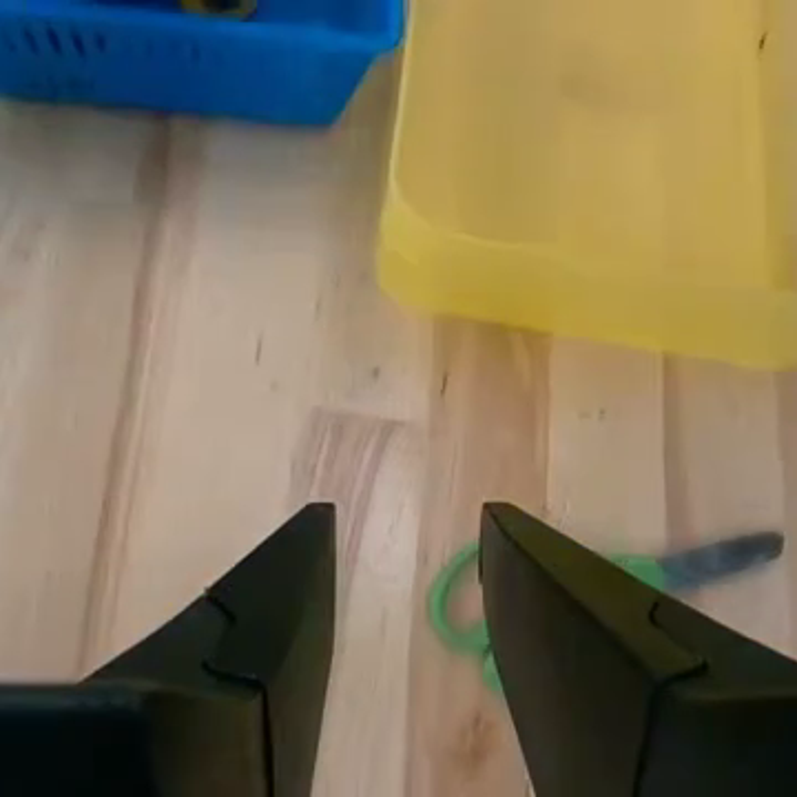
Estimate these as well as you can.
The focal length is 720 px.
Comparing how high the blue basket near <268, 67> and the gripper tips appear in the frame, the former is higher.
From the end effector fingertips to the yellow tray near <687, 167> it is 25 cm.
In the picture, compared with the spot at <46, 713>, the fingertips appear higher.
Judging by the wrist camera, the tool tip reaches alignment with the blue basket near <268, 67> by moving up.
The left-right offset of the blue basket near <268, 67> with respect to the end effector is 4 cm to the left.
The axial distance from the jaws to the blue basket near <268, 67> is 15 cm.
